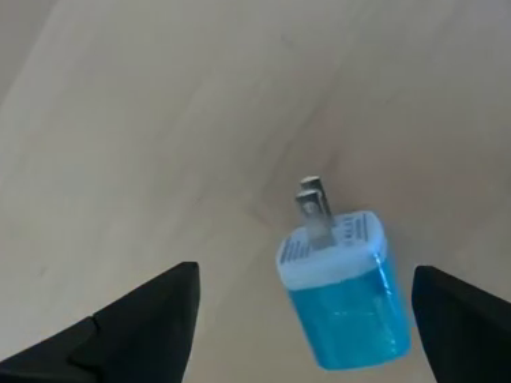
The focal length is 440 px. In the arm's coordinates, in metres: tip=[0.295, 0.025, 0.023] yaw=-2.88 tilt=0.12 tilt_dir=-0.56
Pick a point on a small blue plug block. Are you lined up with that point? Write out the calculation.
Small blue plug block: pixel (346, 303)
Spot straight below the gripper: (303, 275)
Error right in the picture ≈ 0.012 m
Error up in the picture ≈ -0.007 m
Picture right, in the arm's axes = (cos(yaw), sin(yaw)) = (cos(-2.88), sin(-2.88)) = (-0.966, -0.259)
Picture up, in the arm's axes = (-sin(yaw), cos(yaw)) = (0.259, -0.966)
Move = error right × picture right + error up × picture up = 0.012 × (-0.966, -0.259) + (-0.007) × (0.259, -0.966) = (-0.013, 0.004) m
New position = tip + move = (0.295, 0.025) + (-0.013, 0.004) = (0.282, 0.029) m
Length of the move = √((-0.013)² + 0.004²) = 0.014 m
Lined up (within 0.02 m)? 0.014 < 0.02, so yes
